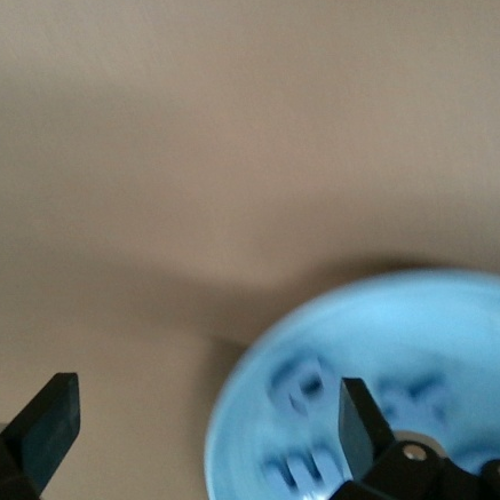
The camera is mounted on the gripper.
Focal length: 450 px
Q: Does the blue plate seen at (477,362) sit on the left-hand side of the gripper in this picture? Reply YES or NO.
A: NO
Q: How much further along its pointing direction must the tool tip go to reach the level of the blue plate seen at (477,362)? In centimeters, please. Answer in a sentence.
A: The approach-axis offset between the TCP and the blue plate seen at (477,362) is 4 cm.
